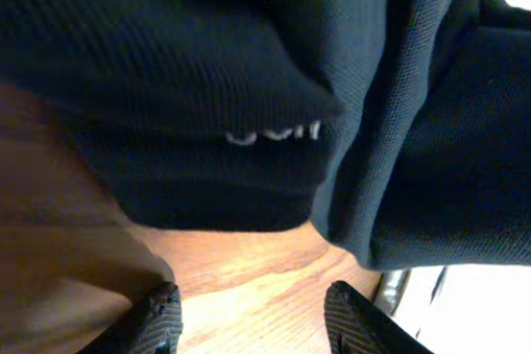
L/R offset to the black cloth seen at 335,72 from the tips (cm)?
1.7 cm right.

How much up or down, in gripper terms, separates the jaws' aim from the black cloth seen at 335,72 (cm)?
6.2 cm up.

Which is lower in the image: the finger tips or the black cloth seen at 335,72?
The finger tips.

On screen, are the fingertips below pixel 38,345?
No.

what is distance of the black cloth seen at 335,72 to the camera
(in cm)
6.6 cm.

